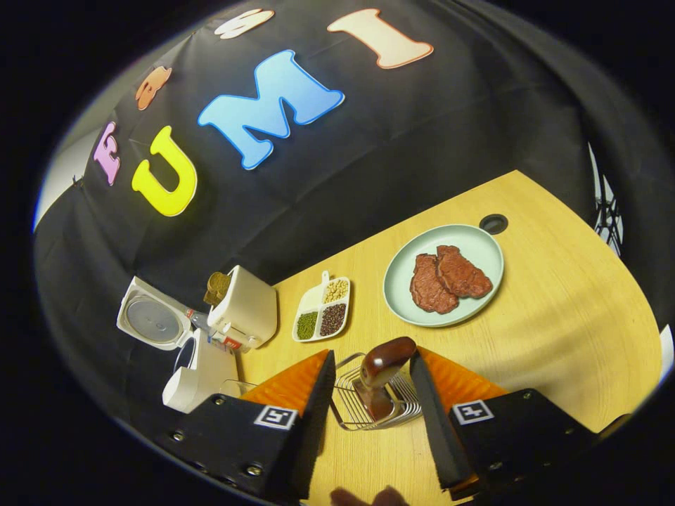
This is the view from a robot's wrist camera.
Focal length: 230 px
If you measured straight from the spot at pixel (498,201) to the spot at pixel (489,346) with a ruler, what would you get?
13.0 inches
If you measured straight from the spot at pixel (249,242) to the spot at pixel (190,254) with a ruler, what would you get?
11.8 inches
If you measured straight from the spot at pixel (206,321) to the spot at pixel (262,413) with a ruler, what would you get?
23.2 inches
Can you tell how far the spot at pixel (498,201) is from the camera?
14.4 inches
